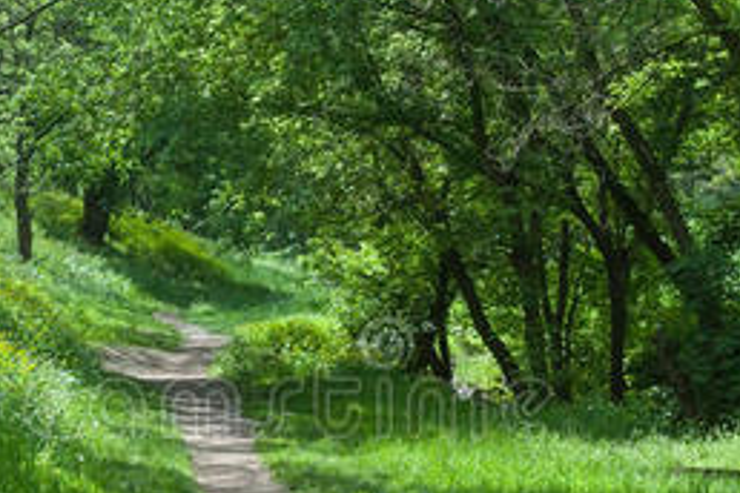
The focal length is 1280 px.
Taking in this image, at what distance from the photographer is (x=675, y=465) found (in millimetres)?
13269

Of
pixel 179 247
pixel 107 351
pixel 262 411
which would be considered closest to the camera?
pixel 262 411

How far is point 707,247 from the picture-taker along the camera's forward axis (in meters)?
17.9

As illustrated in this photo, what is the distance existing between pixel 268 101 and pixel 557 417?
20.0 feet

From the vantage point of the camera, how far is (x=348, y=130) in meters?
19.0

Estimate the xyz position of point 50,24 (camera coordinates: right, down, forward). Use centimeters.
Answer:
(-632, -438, 2543)

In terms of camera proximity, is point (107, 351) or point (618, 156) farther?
point (107, 351)

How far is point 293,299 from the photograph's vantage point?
145 feet

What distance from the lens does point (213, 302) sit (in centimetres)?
4422

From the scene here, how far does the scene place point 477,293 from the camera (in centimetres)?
2212

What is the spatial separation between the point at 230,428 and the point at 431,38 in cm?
588

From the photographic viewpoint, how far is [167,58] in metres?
19.4

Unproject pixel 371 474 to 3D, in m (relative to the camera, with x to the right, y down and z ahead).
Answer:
(0.02, 2.33, 13.03)

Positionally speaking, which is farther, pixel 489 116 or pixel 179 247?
pixel 179 247

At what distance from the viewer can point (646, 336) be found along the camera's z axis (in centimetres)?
2195

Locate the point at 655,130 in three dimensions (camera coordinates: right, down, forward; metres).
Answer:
(3.96, -1.59, 18.72)

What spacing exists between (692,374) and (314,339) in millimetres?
10589

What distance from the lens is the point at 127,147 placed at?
72.1ft

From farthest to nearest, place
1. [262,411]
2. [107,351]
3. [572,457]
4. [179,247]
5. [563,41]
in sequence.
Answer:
[179,247] → [107,351] → [262,411] → [563,41] → [572,457]

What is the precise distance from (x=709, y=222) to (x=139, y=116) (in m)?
8.83

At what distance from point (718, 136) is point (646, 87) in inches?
264

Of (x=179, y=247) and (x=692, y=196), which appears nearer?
(x=692, y=196)

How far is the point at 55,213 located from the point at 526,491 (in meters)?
36.2
